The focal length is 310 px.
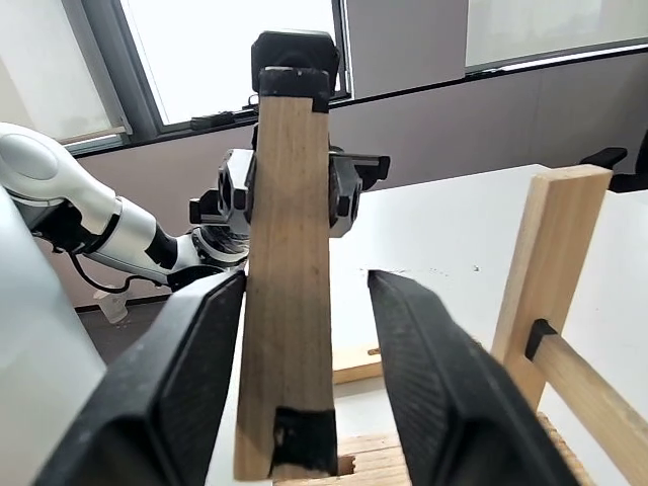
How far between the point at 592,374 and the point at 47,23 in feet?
5.640

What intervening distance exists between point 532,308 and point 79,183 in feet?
1.290

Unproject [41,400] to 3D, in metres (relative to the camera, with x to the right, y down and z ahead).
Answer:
(-0.209, 0.105, 0.229)

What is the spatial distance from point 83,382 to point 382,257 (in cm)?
44.2

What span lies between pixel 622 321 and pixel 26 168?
2.033 ft

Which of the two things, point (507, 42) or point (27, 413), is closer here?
point (27, 413)

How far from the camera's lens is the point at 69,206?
0.299 m

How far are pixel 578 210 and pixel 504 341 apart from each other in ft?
0.306

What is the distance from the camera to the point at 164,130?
1.282 meters

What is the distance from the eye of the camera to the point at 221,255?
1.295 ft

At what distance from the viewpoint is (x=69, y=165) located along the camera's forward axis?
288 mm

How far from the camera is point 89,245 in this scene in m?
0.326

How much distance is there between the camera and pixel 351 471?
0.252 meters

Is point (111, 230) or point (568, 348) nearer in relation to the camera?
point (568, 348)

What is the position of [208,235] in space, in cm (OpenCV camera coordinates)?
(-13.7, -3.2, 38.3)

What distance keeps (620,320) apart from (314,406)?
0.428 meters

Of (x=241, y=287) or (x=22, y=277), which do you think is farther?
(x=22, y=277)

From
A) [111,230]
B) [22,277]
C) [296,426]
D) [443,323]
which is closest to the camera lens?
[443,323]

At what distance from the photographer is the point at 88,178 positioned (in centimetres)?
30.9

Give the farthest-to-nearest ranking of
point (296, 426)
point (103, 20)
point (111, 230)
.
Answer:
point (103, 20) > point (111, 230) > point (296, 426)

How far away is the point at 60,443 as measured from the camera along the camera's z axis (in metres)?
0.051

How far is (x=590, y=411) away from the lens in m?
0.157

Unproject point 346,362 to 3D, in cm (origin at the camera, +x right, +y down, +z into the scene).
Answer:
(3.2, 11.4, 34.1)
